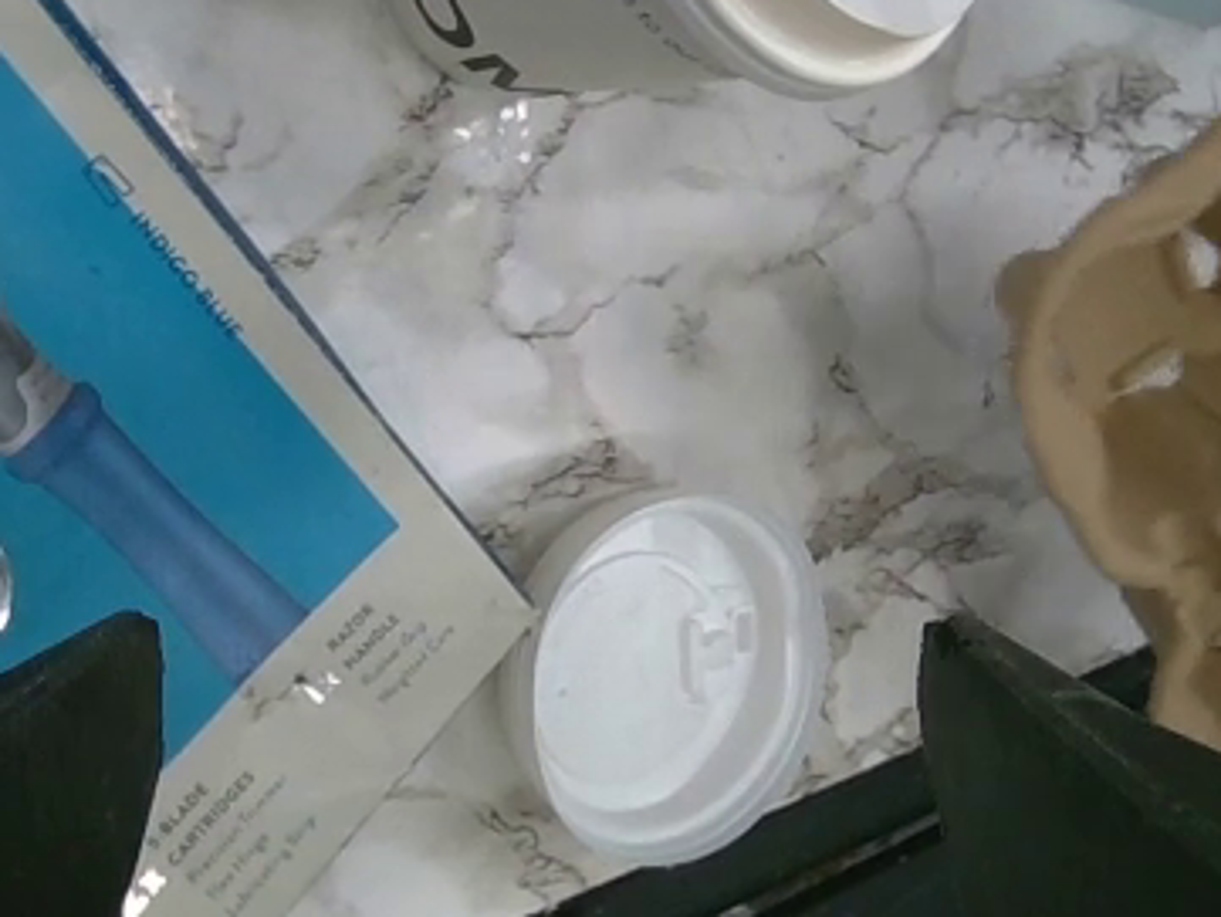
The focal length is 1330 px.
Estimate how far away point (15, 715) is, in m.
0.11
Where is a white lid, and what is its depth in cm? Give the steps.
Location: (667, 685)
Endpoints: (615, 853), (717, 498)
Size in the image = sqrt((717 - 615)^2 + (853 - 498)^2) = 369 px
Actual size ≈ 9.0 cm
Depth = focal length * actual size / size in the image = 1330 * 9.0 / 369 = 32.4 cm
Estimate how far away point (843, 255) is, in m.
0.39
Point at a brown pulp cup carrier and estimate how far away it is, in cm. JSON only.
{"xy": [1215, 431], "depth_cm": 32.4}
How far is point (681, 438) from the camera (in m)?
0.36
